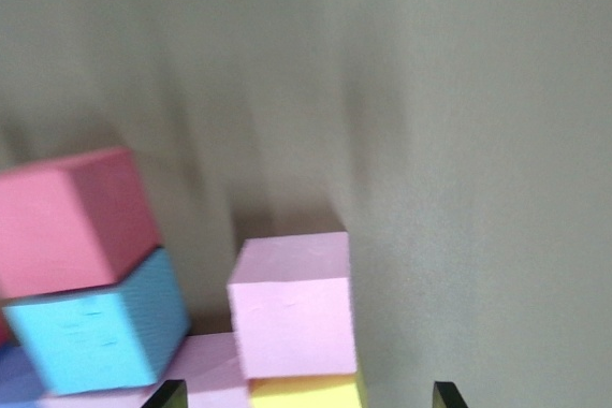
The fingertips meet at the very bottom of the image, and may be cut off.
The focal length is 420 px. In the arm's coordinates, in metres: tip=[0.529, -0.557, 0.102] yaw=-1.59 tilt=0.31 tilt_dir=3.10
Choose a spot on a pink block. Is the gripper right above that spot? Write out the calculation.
Pink block: at (291, 304)
Where the gripper would land: (315, 339)
Offset right in the picture ≈ -0.010 m
Offset up in the picture ≈ 0.020 m
Picture right, in the arm's axes = (cos(yaw), sin(yaw)) = (cos(-1.59), sin(-1.59)) = (-0.019, -1.000)
Picture up, in the arm's axes = (-sin(yaw), cos(yaw)) = (1.000, -0.019)
Move = offset right × picture right + offset up × picture up = -0.010 × (-0.019, -1.000) + 0.020 × (1.000, -0.019) = (0.020, 0.010) m
New position = tip + move = (0.529, -0.557) + (0.020, 0.010) = (0.549, -0.547) m
Length of the move = √(0.020² + 0.010²) = 0.022 m
Lined up (within 0.02 m)? 0.022 ≥ 0.02, so no
